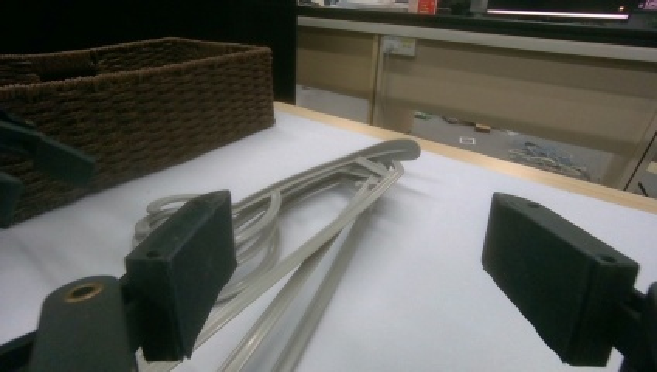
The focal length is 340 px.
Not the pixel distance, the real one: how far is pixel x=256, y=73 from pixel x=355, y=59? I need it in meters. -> 1.188 meters
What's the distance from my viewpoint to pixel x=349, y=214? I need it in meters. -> 0.291 meters
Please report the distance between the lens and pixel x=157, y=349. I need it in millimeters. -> 70 millimeters
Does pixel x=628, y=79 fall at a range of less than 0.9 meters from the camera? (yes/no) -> no
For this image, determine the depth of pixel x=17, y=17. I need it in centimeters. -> 63.0 centimeters
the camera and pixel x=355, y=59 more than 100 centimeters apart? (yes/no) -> yes
